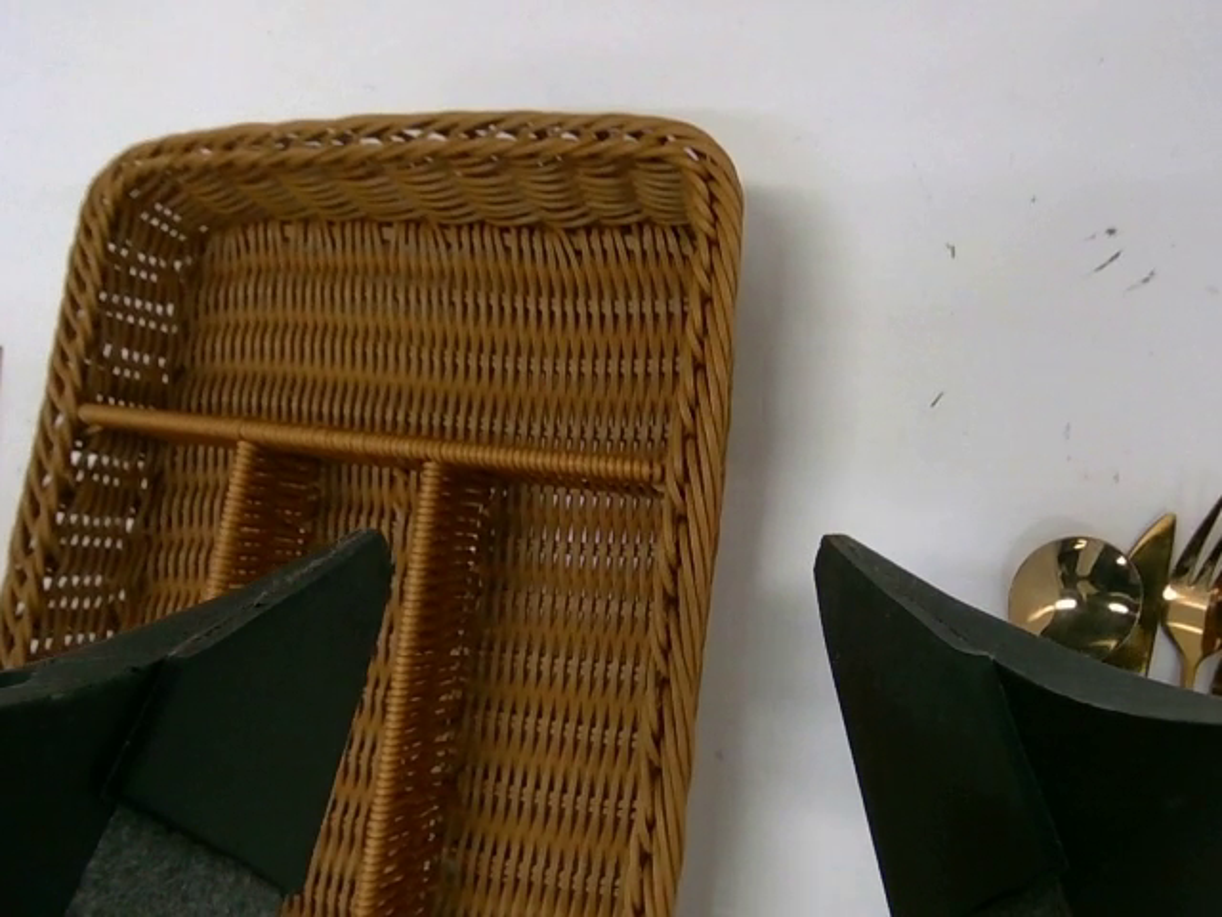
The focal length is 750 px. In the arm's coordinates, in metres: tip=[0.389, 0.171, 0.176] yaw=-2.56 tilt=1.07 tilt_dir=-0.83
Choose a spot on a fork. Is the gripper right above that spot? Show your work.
Fork: at (1194, 591)
Going straight down, the gripper lands at: (693, 563)
Offset right in the image ≈ 0.162 m
Offset up in the image ≈ -0.008 m
Image right, in the arm's axes = (cos(yaw), sin(yaw)) = (cos(-2.56), sin(-2.56)) = (-0.836, -0.549)
Image up, in the arm's axes = (-sin(yaw), cos(yaw)) = (0.549, -0.836)
Move = offset right × image right + offset up × image up = 0.162 × (-0.836, -0.549) + (-0.008) × (0.549, -0.836) = (-0.140, -0.082) m
Goal = tip + move = (0.389, 0.171) + (-0.140, -0.082) = (0.249, 0.089) m
Distance to move = √((-0.140)² + (-0.082)²) = 0.162 m
Lined up (within 0.02 m)? 0.162 ≥ 0.02, so no
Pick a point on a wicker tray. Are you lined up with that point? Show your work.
Wicker tray: at (434, 329)
Going straight down, the gripper lands at: (693, 563)
Offset right in the image ≈ -0.126 m
Offset up in the image ≈ 0.105 m
Image right, in the arm's axes = (cos(yaw), sin(yaw)) = (cos(-2.56), sin(-2.56)) = (-0.836, -0.549)
Image up, in the arm's axes = (-sin(yaw), cos(yaw)) = (0.549, -0.836)
Move = offset right × image right + offset up × image up = -0.126 × (-0.836, -0.549) + 0.105 × (0.549, -0.836) = (0.163, -0.019) m
Goal = tip + move = (0.389, 0.171) + (0.163, -0.019) = (0.552, 0.152) m
Distance to move = √(0.163² + (-0.019)²) = 0.164 m
Lined up (within 0.02 m)? 0.164 ≥ 0.02, so no
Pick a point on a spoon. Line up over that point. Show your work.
Spoon: at (1075, 591)
Going straight down, the gripper lands at: (693, 563)
Offset right in the image ≈ 0.120 m
Offset up in the image ≈ -0.008 m
Image right, in the arm's axes = (cos(yaw), sin(yaw)) = (cos(-2.56), sin(-2.56)) = (-0.836, -0.549)
Image up, in the arm's axes = (-sin(yaw), cos(yaw)) = (0.549, -0.836)
Move = offset right × image right + offset up × image up = 0.120 × (-0.836, -0.549) + (-0.008) × (0.549, -0.836) = (-0.105, -0.059) m
Goal = tip + move = (0.389, 0.171) + (-0.105, -0.059) = (0.284, 0.112) m
Distance to move = √((-0.105)² + (-0.059)²) = 0.120 m
Lined up before the move (within 0.02 m)? 0.120 ≥ 0.02, so no
